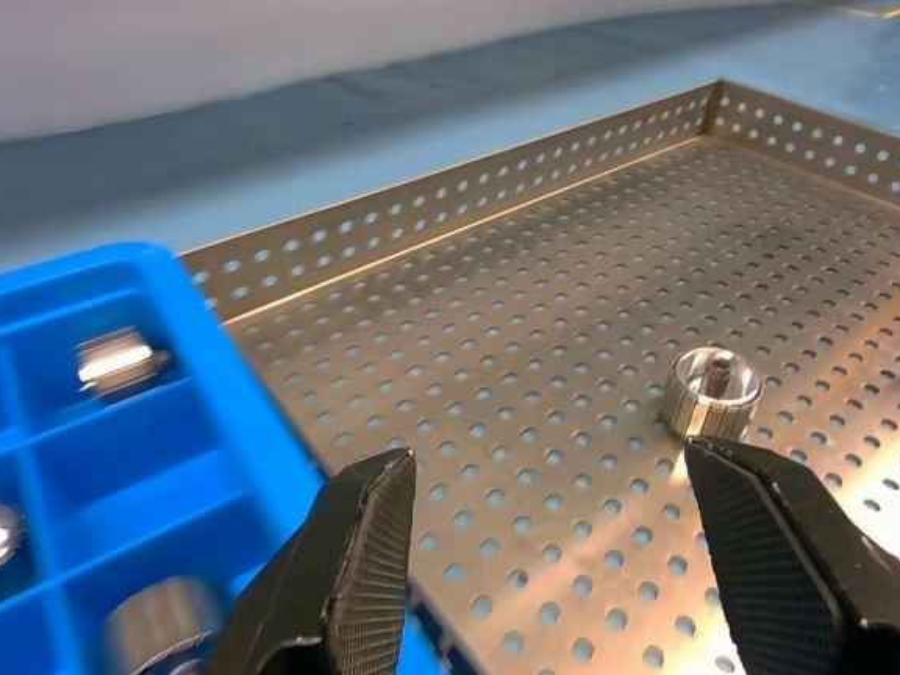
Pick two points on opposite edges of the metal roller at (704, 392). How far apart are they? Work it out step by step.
Actual size ≈ 3.6 cm
Endpoints: (666, 391), (760, 394)
Size in pixels = √((760 - 666)² + (394 - 391)²) = 94 px
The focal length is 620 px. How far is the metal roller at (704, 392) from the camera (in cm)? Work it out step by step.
Depth = focal length × actual size / size in pixels = 620 × 3.6 / 94 = 23.7 cm
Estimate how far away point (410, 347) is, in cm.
28.5
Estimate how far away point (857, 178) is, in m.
0.402
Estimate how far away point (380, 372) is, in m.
0.274
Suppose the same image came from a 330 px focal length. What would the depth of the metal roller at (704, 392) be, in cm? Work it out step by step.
Depth = focal length × actual size / size in pixels = 330 × 3.6 / 94 = 12.6 cm
